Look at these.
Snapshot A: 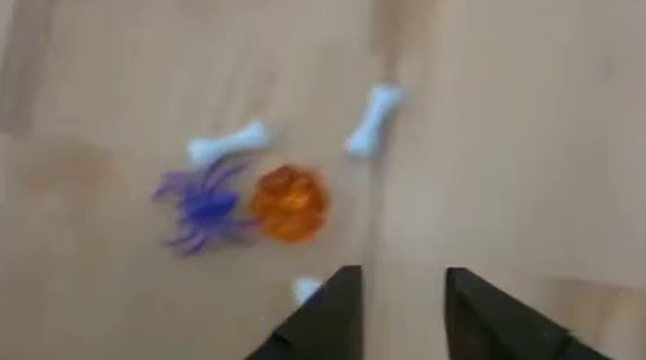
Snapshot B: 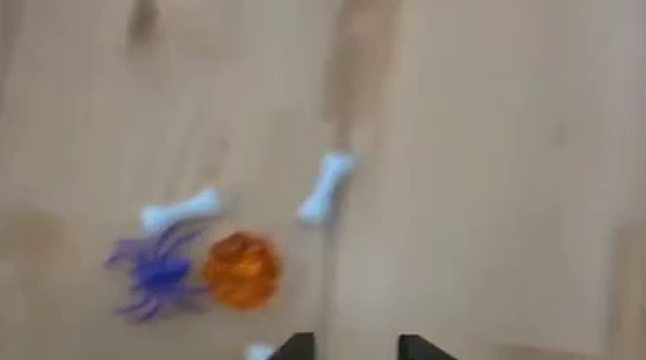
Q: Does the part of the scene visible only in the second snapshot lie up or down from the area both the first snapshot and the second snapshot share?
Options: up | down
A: up
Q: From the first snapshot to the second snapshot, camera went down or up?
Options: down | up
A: up
